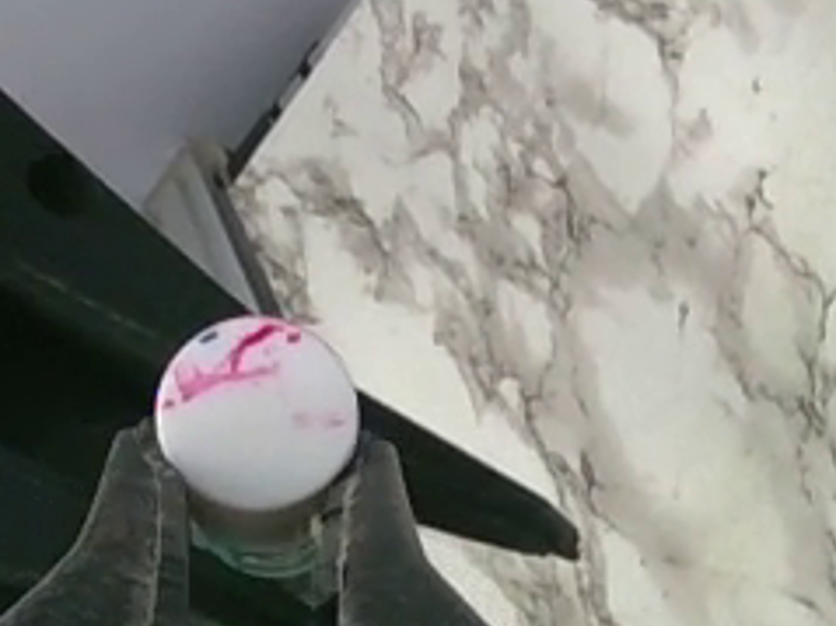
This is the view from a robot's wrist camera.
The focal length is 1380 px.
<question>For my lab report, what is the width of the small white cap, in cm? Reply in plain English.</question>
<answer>Just about 1.9 cm.</answer>
